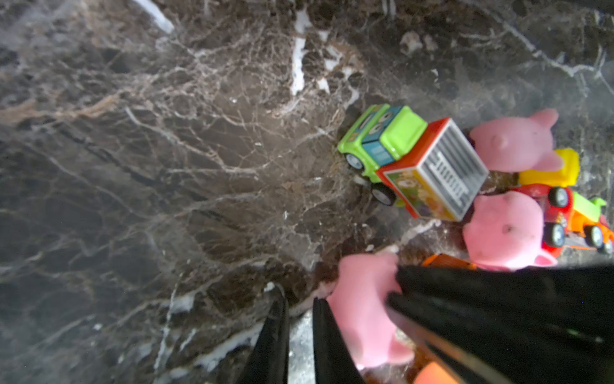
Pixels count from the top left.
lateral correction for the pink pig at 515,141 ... Right
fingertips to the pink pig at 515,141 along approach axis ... 2.1 inches
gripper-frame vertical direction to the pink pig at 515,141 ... Up
